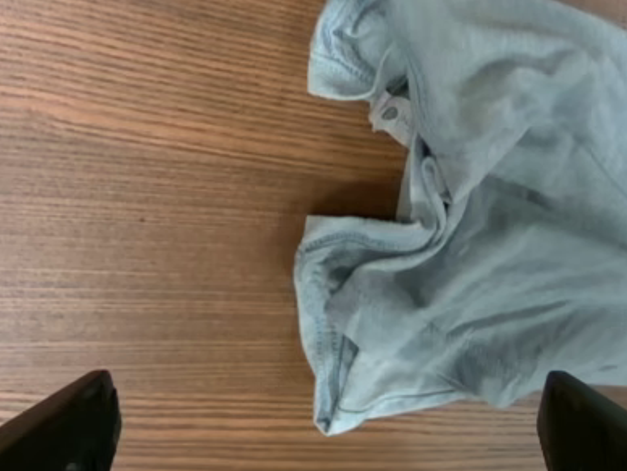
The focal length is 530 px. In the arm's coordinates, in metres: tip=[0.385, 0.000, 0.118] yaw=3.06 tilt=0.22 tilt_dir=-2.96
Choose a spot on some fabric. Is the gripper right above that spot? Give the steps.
Fabric: at (611, 248)
Spot straight below the gripper: (263, 171)
Gap right in the image: about 0.177 m
Gap up in the image: about -0.053 m
Image right, in the arm's axes = (cos(yaw), sin(yaw)) = (cos(3.06), sin(3.06)) = (-0.997, 0.082)
Image up, in the arm's axes = (-sin(yaw), cos(yaw)) = (-0.082, -0.997)
Move = gap right * image right + gap up * image up = 0.177 * (-0.997, 0.082) + (-0.053) * (-0.082, -0.997) = (-0.172, 0.067) m
New position = tip + move = (0.385, 0.000) + (-0.172, 0.067) = (0.213, 0.067) m
Length of the move = sqrt((-0.172)^2 + 0.067^2) = 0.185 m
Lined up (within 0.02 m)? 0.185 >= 0.02, so no
